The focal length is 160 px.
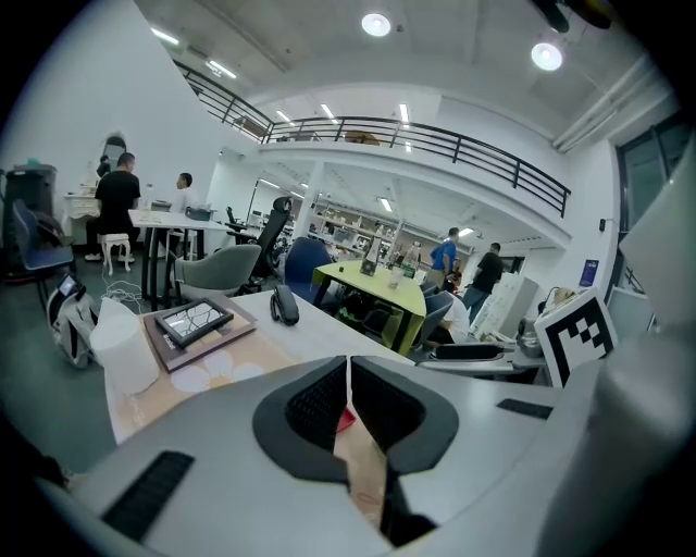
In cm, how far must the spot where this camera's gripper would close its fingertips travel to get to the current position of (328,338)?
38.0

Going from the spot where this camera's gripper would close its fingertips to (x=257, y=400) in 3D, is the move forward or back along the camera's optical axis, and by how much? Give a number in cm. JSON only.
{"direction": "back", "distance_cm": 5.7}

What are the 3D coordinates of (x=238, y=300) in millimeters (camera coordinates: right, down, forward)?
(-355, 78, 467)

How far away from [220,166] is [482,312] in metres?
7.867

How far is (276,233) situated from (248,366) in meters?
1.301

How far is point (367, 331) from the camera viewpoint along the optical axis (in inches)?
41.36

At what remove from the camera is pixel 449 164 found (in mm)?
2263

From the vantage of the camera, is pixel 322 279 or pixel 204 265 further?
pixel 322 279

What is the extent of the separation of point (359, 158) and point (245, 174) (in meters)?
3.582

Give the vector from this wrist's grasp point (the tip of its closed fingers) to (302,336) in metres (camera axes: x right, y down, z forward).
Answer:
(-0.137, 0.114, 0.322)

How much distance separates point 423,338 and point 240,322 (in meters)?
0.969

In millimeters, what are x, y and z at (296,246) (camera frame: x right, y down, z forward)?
(-419, -241, 1255)

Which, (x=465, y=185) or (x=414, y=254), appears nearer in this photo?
(x=414, y=254)

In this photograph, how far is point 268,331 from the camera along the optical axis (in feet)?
1.318

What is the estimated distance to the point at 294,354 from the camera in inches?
14.22

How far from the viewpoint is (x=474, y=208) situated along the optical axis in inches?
114.05

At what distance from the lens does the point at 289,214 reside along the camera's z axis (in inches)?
55.96

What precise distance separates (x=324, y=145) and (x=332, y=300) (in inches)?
136.43

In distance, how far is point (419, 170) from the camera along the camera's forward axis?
2492 mm

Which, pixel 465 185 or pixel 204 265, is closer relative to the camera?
pixel 204 265

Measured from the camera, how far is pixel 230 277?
0.707m

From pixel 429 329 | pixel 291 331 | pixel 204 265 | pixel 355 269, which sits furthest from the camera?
pixel 355 269

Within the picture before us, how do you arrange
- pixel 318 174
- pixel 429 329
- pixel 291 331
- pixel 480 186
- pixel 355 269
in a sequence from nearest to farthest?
pixel 291 331 → pixel 429 329 → pixel 355 269 → pixel 480 186 → pixel 318 174

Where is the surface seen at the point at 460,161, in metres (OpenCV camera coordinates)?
(2.122, -2.200, 2.386)

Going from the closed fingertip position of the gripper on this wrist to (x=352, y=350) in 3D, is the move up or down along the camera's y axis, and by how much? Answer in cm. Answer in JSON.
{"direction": "down", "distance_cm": 15.8}

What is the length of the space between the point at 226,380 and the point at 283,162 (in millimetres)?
5025

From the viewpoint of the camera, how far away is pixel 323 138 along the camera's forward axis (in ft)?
10.728
